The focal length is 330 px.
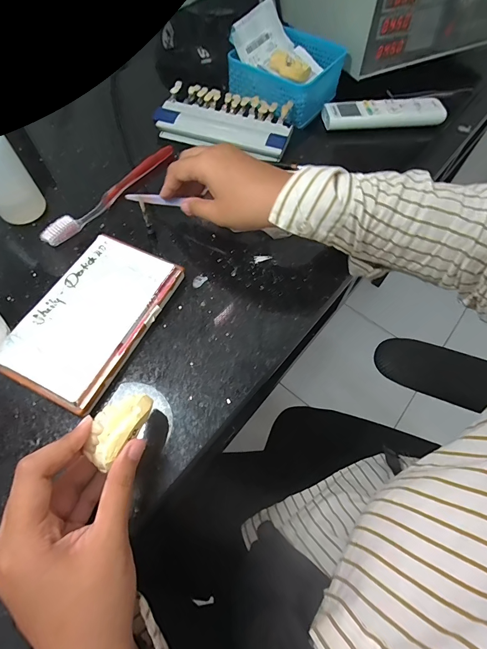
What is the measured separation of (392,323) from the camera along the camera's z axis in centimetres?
112.8

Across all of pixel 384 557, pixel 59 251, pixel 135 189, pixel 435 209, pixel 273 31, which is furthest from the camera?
pixel 273 31

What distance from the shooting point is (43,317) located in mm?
277

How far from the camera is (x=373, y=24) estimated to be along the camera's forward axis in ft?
1.438

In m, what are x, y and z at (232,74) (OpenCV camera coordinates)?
(-0.016, -0.348, 0.455)

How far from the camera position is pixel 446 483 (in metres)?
0.195

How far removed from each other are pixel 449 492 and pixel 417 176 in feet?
0.762

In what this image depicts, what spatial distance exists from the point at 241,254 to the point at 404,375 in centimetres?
26.2

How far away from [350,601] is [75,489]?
0.606ft

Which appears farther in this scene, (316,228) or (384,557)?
(316,228)

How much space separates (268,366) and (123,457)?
133 millimetres

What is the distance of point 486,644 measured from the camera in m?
0.133

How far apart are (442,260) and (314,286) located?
4.30 inches

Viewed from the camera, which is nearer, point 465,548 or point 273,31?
point 465,548

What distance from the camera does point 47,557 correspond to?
0.541ft

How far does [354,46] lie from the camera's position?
47.2 centimetres

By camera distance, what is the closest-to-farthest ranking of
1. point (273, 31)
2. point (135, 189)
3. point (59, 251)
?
point (59, 251)
point (135, 189)
point (273, 31)

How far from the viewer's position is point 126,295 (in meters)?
0.291

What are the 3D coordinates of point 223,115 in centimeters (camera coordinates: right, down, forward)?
(-2.6, -27.1, 42.3)

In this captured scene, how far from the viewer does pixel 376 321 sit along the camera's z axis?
1.164m

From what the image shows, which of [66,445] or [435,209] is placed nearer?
[66,445]

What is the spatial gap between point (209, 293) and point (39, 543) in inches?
8.61

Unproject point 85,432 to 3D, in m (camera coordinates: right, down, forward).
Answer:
(-0.096, 0.066, 0.199)
